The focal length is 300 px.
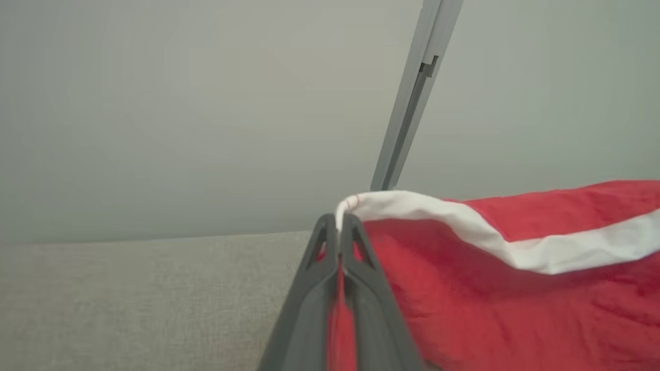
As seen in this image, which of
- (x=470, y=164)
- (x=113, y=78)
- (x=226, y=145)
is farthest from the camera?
(x=470, y=164)

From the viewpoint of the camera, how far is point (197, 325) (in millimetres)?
197

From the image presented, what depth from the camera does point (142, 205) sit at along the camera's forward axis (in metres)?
0.419

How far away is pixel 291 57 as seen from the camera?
0.348m

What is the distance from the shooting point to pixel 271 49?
340 millimetres

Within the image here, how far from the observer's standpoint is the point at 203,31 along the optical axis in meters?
0.318

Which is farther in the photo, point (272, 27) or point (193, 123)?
point (193, 123)

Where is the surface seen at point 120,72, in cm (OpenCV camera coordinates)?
(-21.9, -11.8, 32.4)

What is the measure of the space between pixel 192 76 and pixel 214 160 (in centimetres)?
10.7

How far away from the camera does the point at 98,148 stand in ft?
1.205

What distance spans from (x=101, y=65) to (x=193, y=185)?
168mm

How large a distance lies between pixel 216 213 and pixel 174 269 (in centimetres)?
22.4

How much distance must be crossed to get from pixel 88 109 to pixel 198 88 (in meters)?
0.123

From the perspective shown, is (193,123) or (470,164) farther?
(470,164)

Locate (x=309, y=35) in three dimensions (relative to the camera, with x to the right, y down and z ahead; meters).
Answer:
(-0.022, -0.167, 0.342)

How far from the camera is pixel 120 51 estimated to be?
312 millimetres

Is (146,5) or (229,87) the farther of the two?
(229,87)

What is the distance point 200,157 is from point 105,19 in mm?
166

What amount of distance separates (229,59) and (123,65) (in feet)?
0.348

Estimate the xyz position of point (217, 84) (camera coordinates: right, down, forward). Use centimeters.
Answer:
(-12.6, -11.4, 34.9)

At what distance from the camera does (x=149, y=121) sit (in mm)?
357

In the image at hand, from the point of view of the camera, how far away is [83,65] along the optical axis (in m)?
0.314

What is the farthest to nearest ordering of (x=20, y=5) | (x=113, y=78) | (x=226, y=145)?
(x=226, y=145) → (x=113, y=78) → (x=20, y=5)
